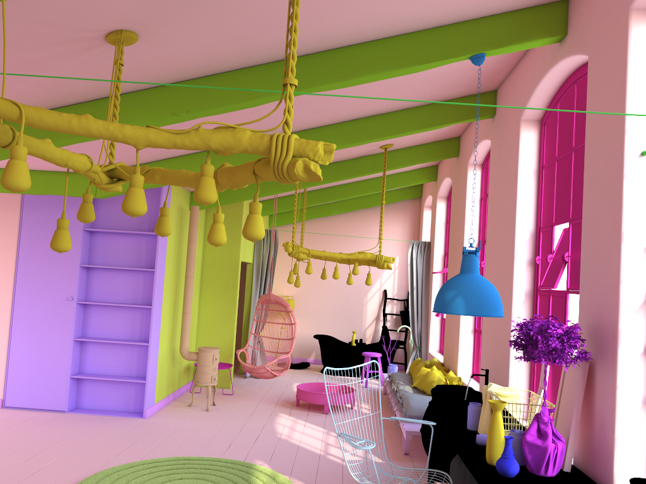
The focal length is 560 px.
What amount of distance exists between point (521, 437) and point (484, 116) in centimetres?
389

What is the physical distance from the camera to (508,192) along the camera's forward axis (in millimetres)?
5547

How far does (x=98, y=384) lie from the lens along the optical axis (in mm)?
7297

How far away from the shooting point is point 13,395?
708 cm

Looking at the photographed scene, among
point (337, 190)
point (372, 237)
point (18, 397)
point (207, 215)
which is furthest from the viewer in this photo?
point (372, 237)

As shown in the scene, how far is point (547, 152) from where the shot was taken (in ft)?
16.8

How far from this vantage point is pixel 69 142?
440 cm

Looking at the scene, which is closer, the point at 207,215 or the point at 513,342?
the point at 513,342

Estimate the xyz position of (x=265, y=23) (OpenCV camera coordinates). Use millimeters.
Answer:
(-376, -1484, 3689)

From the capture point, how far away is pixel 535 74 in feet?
16.1

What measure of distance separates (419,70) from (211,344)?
6.25 m

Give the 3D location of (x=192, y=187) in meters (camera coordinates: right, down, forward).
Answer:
(-0.74, -0.35, 3.17)

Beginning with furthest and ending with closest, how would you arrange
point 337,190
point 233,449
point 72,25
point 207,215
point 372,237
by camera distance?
1. point 372,237
2. point 337,190
3. point 207,215
4. point 233,449
5. point 72,25

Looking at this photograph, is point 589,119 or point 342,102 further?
point 342,102

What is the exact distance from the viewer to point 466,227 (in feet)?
24.9

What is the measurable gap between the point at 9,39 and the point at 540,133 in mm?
4392

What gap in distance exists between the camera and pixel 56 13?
3.10 m

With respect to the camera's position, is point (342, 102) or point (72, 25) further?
point (342, 102)

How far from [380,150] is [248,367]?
3.76 meters

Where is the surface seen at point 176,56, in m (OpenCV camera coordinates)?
(-1.02, -1.34, 3.90)

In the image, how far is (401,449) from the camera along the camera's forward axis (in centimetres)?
640

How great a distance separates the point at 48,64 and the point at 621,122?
141 inches

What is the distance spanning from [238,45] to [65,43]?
112 centimetres
